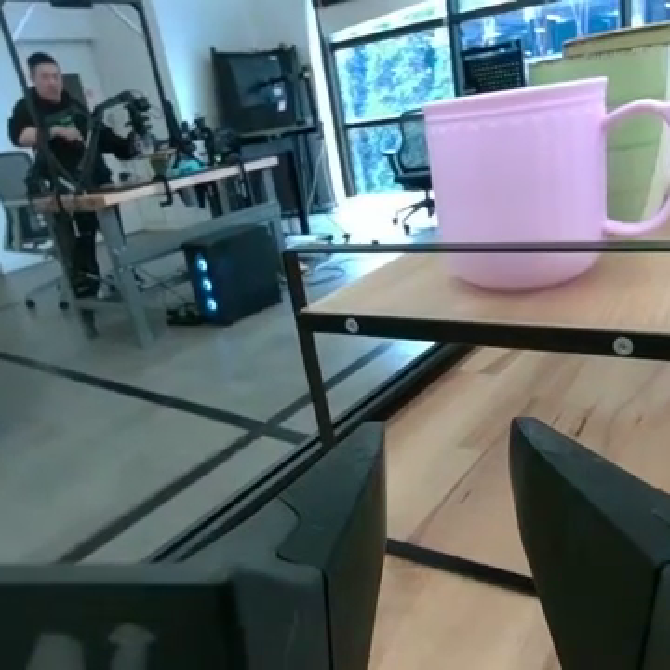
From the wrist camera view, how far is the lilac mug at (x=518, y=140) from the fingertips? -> 183 millimetres.
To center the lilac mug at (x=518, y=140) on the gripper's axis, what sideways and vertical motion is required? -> Right 44 millimetres, then up 48 millimetres.
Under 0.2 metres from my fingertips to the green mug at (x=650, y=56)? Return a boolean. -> False
